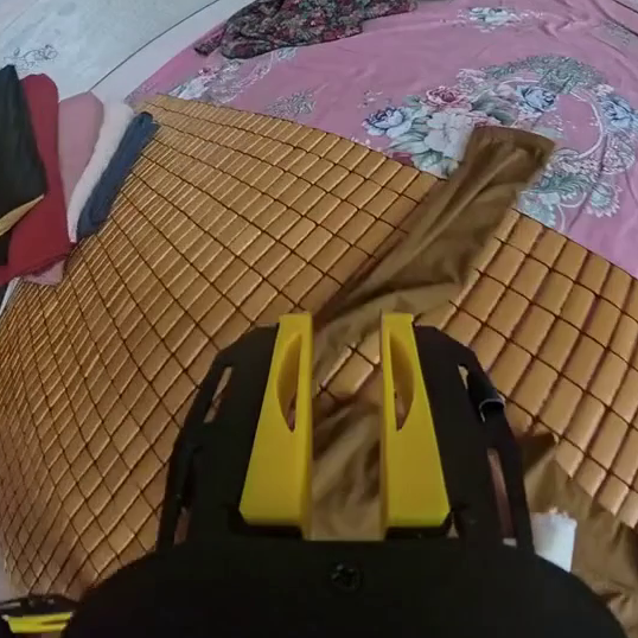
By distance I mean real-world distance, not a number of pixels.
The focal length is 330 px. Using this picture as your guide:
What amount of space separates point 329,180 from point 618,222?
30.7 cm

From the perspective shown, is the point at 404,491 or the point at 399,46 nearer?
the point at 404,491

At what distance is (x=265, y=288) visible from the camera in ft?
1.04

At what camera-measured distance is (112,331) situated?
1.195 feet

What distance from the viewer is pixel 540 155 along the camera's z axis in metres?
0.28

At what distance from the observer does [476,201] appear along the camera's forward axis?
285 millimetres

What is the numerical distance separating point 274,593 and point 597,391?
0.840ft

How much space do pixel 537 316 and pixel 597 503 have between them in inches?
5.88

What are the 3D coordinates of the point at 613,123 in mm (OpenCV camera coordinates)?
(368, -248, 270)

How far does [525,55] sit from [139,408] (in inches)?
28.64

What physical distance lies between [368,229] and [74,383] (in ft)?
1.30

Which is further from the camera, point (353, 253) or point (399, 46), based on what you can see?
point (399, 46)

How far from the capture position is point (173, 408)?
295 millimetres

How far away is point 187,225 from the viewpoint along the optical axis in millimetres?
394

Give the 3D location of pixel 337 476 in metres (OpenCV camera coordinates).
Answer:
(0.012, 0.115, 0.227)

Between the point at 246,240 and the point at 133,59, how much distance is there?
0.85 m

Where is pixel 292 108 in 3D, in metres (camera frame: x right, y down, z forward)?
(-0.045, -0.319, 0.446)

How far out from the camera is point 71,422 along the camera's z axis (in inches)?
13.03

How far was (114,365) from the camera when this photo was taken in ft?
1.12

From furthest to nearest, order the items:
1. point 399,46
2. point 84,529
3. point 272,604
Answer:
point 399,46 > point 84,529 > point 272,604

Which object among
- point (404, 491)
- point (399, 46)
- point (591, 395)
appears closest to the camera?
point (404, 491)

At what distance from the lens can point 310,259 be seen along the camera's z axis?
1.038ft
